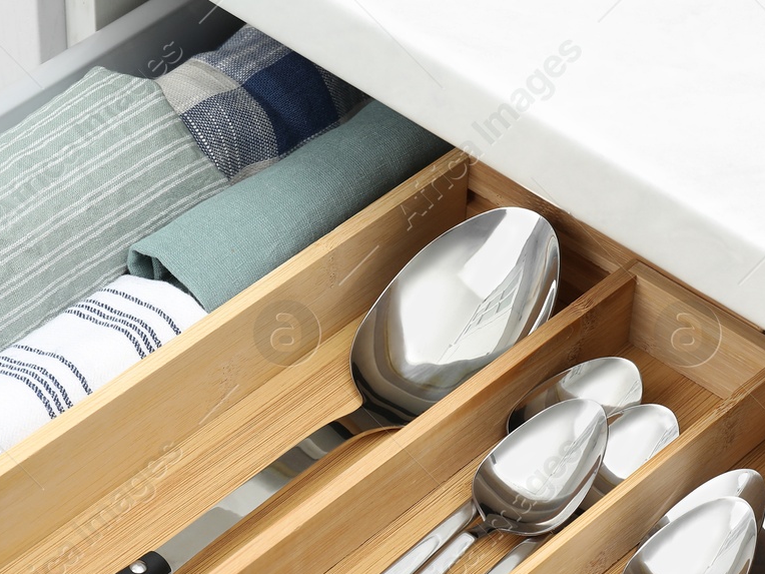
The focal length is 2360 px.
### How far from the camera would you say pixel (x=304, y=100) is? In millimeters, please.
about 913 millimeters

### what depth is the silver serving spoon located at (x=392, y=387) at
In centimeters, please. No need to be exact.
about 86 centimeters

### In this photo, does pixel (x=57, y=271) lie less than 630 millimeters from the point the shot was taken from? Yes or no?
no

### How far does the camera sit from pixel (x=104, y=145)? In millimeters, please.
about 868 millimeters

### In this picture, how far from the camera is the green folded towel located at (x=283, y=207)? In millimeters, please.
about 871 millimeters

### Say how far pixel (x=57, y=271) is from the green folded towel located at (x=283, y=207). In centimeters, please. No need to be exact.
about 9 centimeters

